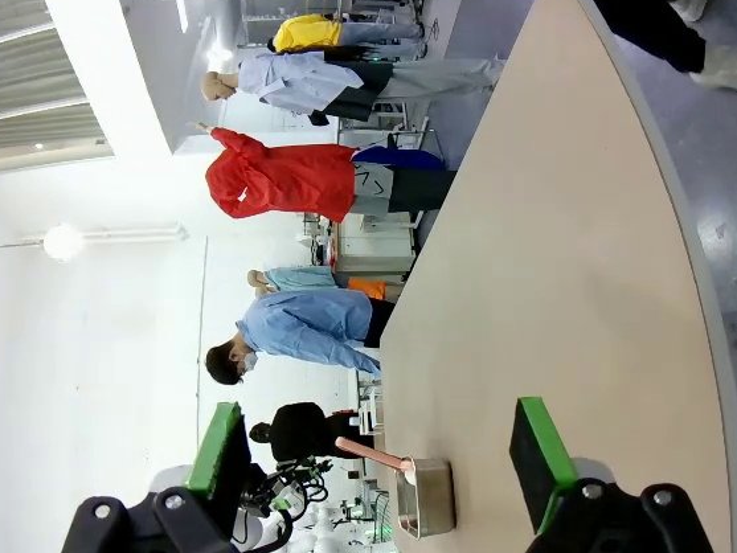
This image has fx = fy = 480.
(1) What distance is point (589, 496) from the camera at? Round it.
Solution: Around 9cm
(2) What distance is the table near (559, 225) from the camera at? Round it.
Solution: Around 36cm
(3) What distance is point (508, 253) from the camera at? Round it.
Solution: Around 46cm
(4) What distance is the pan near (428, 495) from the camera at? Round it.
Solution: Around 62cm
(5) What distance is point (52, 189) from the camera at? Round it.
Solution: Around 427cm
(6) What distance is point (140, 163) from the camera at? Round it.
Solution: Around 415cm
